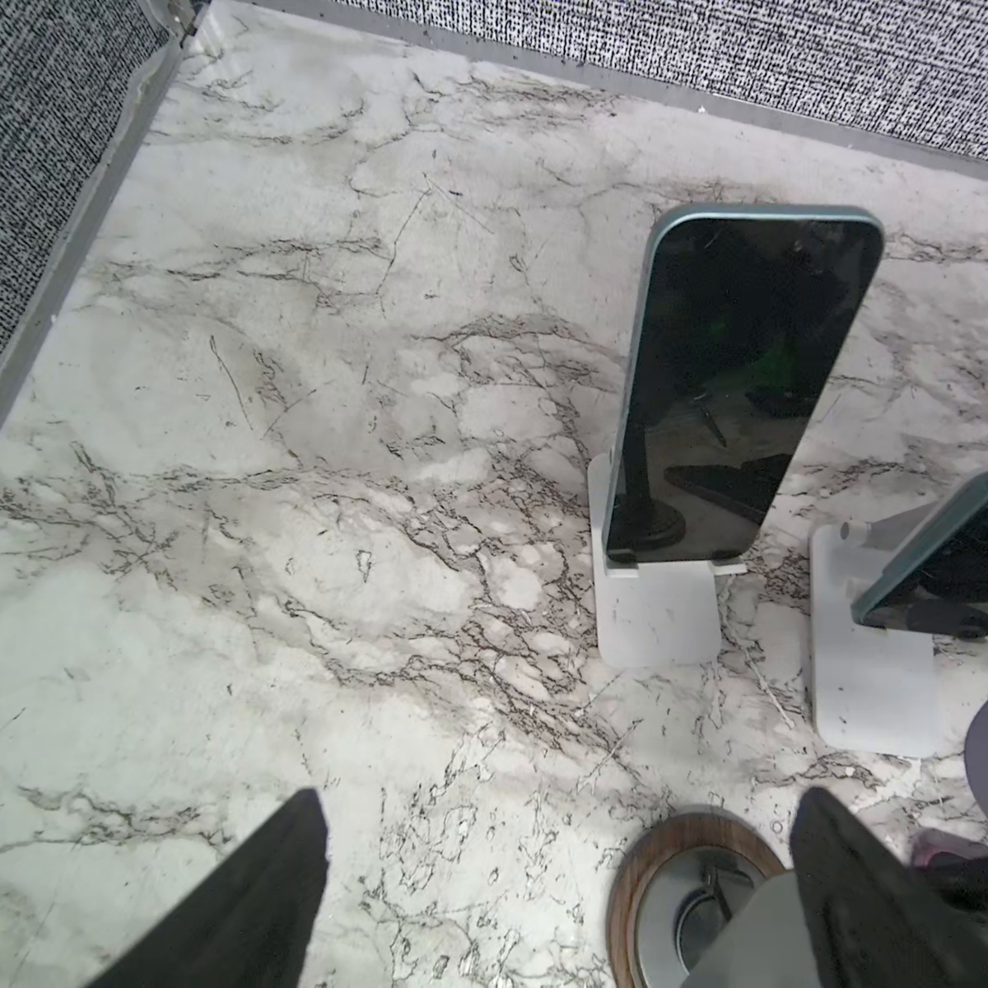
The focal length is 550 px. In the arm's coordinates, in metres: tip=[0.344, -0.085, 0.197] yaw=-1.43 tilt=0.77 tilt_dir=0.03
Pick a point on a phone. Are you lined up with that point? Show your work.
Phone: at (744, 385)
Going straight down, the gripper lands at: (512, 728)
Gap right in the image ≈ 0.073 m
Gap up in the image ≈ 0.112 m
Image right, in the arm's axes = (cos(yaw), sin(yaw)) = (cos(-1.43), sin(-1.43)) = (0.140, -0.990)
Image up, in the arm's axes = (-sin(yaw), cos(yaw)) = (0.990, 0.140)
Move = gap right × image right + gap up × image up = 0.073 × (0.140, -0.990) + 0.112 × (0.990, 0.140) = (0.121, -0.057) m
Goal = tip + move = (0.344, -0.085) + (0.121, -0.057) = (0.465, -0.142) m
Length of the move = √(0.121² + (-0.057)²) = 0.134 m
Lined up (within 0.02 m)? 0.134 ≥ 0.02, so no
